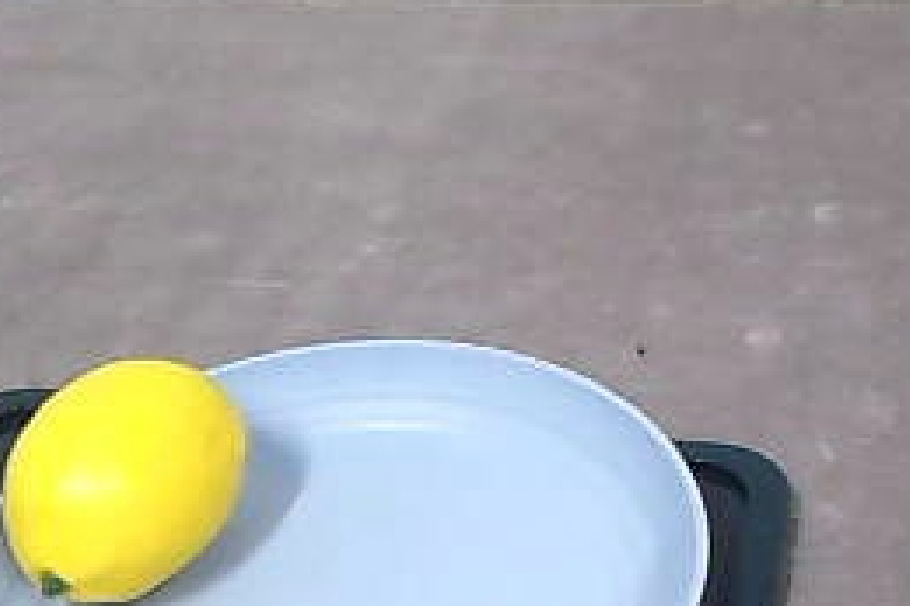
How wide do my fingers need to spread to hold the lemon located at [124, 481]?
1: 60 millimetres 2: 208 millimetres 3: 112 millimetres
1
How far into the scene is the lemon located at [124, 481], counting from the camera?
1: 211 millimetres 2: 58 millimetres 3: 111 millimetres 4: 403 millimetres
4
